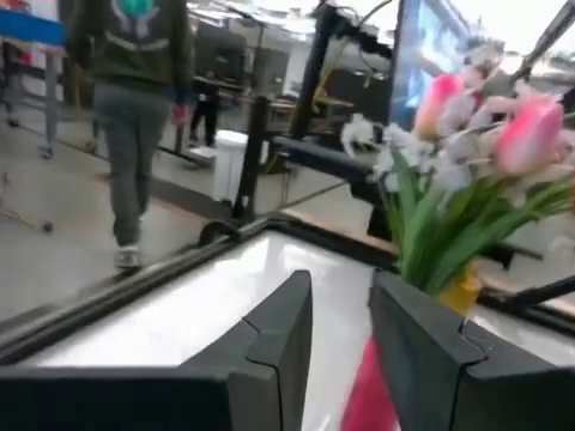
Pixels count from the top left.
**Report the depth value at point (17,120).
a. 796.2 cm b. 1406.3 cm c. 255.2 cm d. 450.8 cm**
d

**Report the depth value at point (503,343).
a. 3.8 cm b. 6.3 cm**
b

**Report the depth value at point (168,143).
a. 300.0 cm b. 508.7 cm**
b

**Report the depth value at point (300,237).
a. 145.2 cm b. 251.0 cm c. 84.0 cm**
c

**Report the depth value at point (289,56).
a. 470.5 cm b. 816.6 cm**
a

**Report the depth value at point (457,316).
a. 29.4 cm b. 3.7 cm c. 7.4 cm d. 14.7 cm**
c

